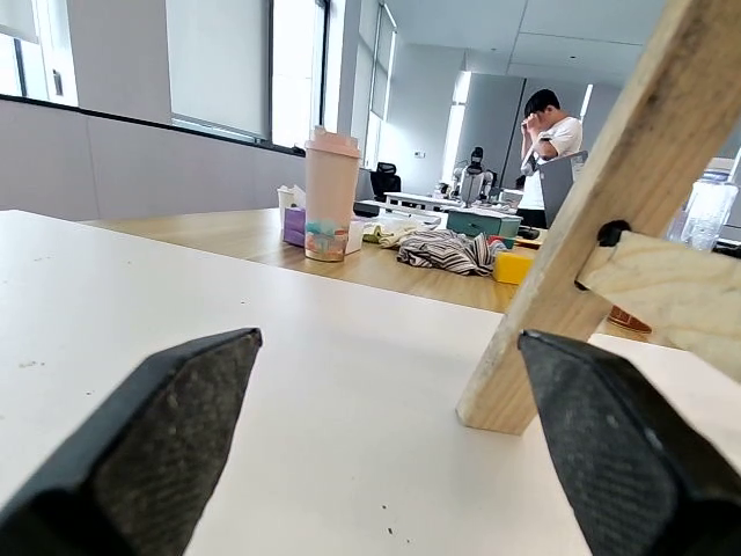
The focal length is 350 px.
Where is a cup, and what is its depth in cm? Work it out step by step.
Position in the image: (332, 155)
Endpoints: (305, 193), (355, 194)
Size in the image = √((355 − 305)² + (194 − 193)²) = 50 px
Physical size ≈ 7.6 cm
Distance = focal length × physical size / size in the image = 350 × 7.6 / 50 = 53.2 cm
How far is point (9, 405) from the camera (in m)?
0.171
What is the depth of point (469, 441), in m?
0.189
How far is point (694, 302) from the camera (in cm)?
9.4
